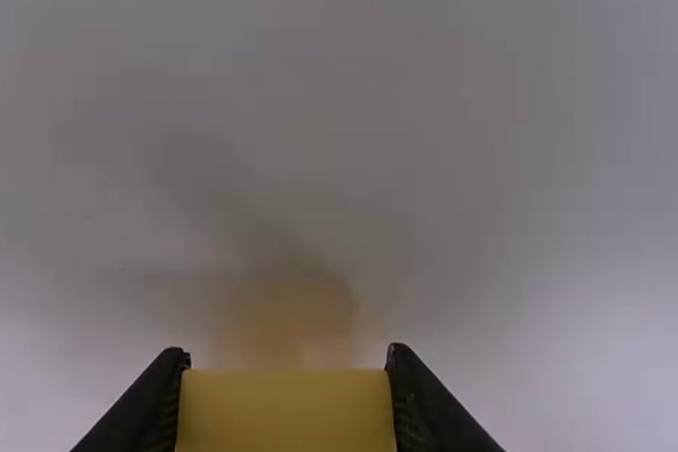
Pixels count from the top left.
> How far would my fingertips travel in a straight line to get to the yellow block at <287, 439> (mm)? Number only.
14
